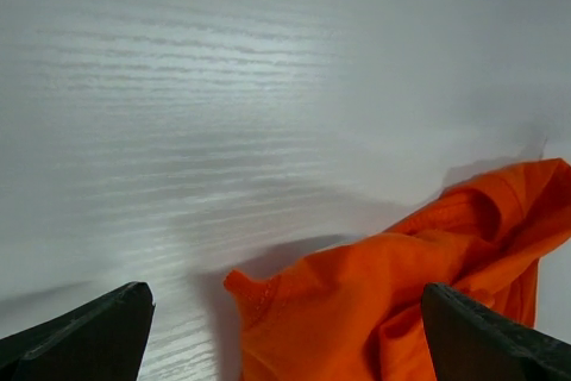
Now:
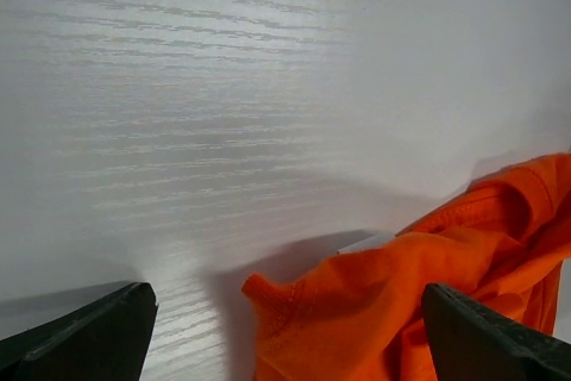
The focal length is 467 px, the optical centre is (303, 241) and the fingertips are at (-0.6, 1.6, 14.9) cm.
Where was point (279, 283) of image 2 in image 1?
[257, 278]
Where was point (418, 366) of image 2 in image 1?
[394, 359]
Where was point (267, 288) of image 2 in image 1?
[245, 283]
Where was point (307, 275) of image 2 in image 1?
[283, 271]
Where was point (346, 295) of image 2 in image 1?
[322, 291]
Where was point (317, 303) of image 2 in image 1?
[293, 296]
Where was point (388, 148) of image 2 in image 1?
[361, 158]
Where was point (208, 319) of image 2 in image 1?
[196, 317]
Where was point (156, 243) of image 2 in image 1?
[143, 246]
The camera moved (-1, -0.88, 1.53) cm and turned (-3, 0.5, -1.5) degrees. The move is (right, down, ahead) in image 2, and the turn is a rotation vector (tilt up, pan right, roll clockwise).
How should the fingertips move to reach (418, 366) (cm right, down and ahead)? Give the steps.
Same point in image 1: (394, 359)
Lens distortion: small
With the camera's turn undone = (394, 359) rotated by (3, -0.5, 1.5) degrees = (386, 335)
Shift in x = 386 - 418 = -32 px
Pixels from centre = 386 - 303 = 83 px
Depth = (focal length * move right - pixels from centre * move ahead) / shift = (467 * (-1) - 83 * 1.53) / (-32) = (-467 - 126.99) / (-32) = -593.99 / (-32) = 18.6 cm
Right of the camera = (x - centre x) * depth / focal length = (418 - 303) * 18.6 / 467 = 4.6 cm
Down from the camera = (y - centre y) * depth / focal length = (366 - 241) * 18.6 / 467 = 5.0 cm
Offset = (right, down, depth) - fingertips = (4.6, 5.0, 18.6) - (-0.6, 1.6, 14.9) = (5.2, 3.4, 3.7) cm
Would the fingertips close on that exact spot? no
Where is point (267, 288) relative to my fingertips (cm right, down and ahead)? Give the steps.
Same point in image 1: (245, 283)
Lens distortion: small
With the camera's turn undone = (245, 283) rotated by (3, -0.5, 1.5) degrees = (240, 257)
Shift in y = 257 - 288 = -31 px
Pixels from centre = 257 - 241 = 16 px
Depth = (focal length * move down - pixels from centre * move ahead) / shift = (467 * (-0.88) - 16 * 1.53) / (-31) = (-410.96 - 24.48) / (-31) = -435.44 / (-31) = 14.0 cm
Right of the camera = (x - centre x) * depth / focal length = (267 - 303) * 14.0 / 467 = -1.1 cm
Down from the camera = (y - centre y) * depth / focal length = (288 - 241) * 14.0 / 467 = 1.4 cm
Offset = (right, down, depth) - fingertips = (-1.1, 1.4, 14.0) - (-0.6, 1.6, 14.9) = (-0.5, -0.2, -0.9) cm
Would the fingertips close on that exact spot? yes
